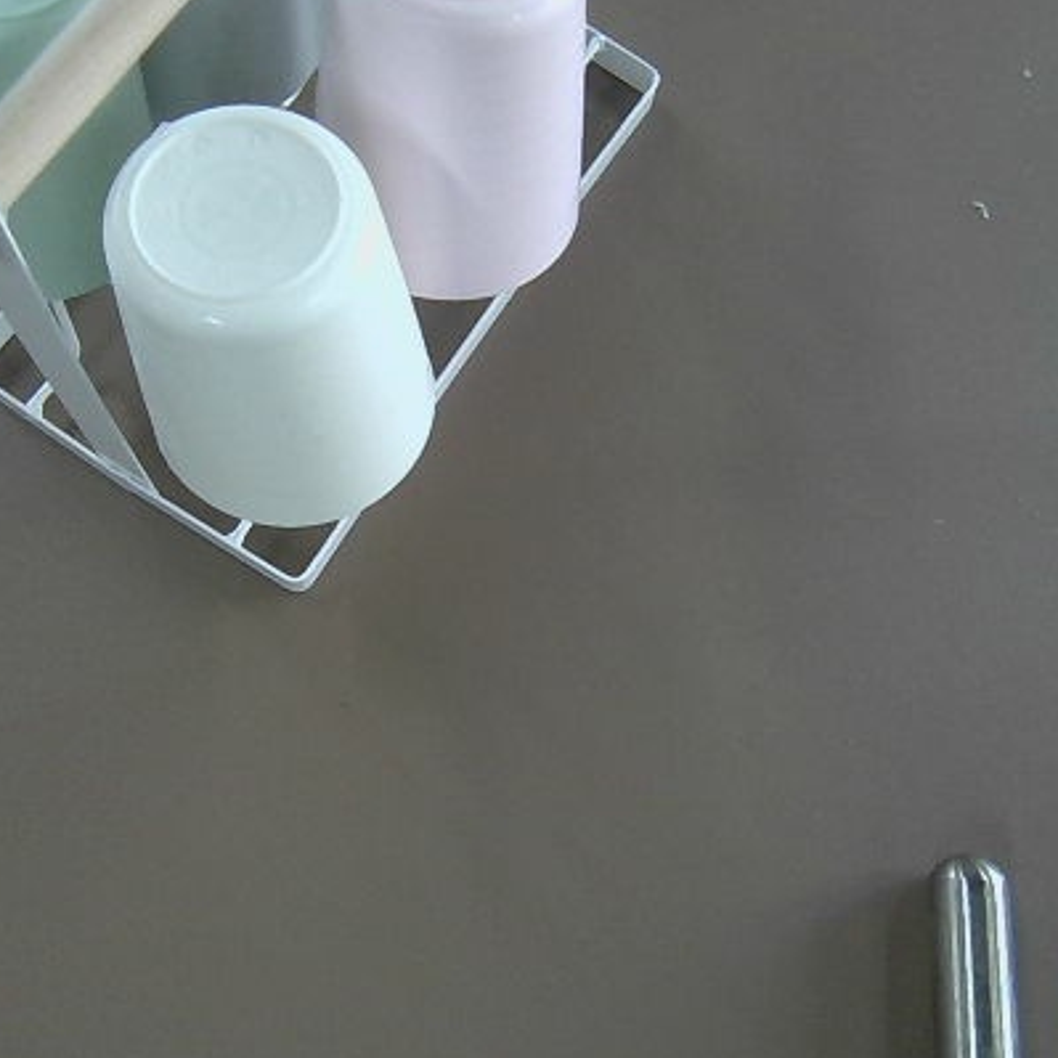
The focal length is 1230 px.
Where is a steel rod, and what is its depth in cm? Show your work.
Position in the image: (979, 1032)
Edges: (940, 1052), (1019, 1048)
Span in pixels = sqrt((1019 - 940)^2 + (1052 - 1048)^2) = 79 px
True span ≈ 2.3 cm
Depth = focal length * true span / span in pixels = 1230 * 2.3 / 79 = 35.8 cm
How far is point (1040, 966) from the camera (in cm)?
39.9
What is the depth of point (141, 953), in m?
0.37
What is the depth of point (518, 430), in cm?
42.2
